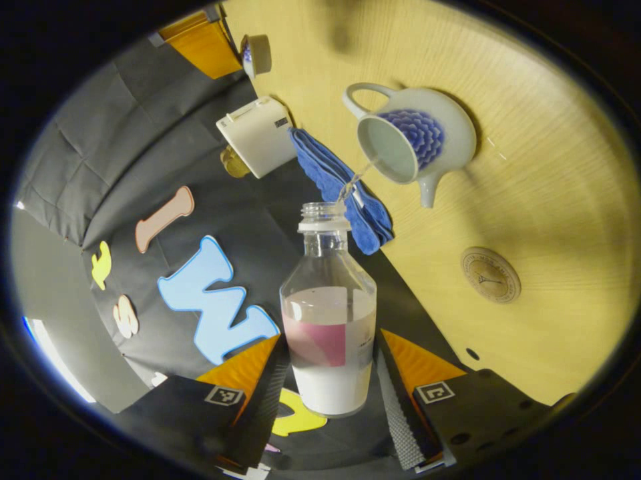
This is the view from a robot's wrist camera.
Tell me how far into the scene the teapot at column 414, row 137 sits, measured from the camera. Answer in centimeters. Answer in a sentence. I'd estimate 10 cm.
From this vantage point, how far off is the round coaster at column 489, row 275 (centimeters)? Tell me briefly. Roughly 20 cm from the viewpoint.
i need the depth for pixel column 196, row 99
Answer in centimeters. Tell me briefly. Approximately 42 cm.
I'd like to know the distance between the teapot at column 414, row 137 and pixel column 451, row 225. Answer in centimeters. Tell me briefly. ~17 cm
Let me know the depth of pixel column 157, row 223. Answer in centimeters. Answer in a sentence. I'd say 51 cm.
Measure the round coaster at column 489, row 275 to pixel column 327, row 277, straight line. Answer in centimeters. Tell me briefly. Estimated: 23 cm.
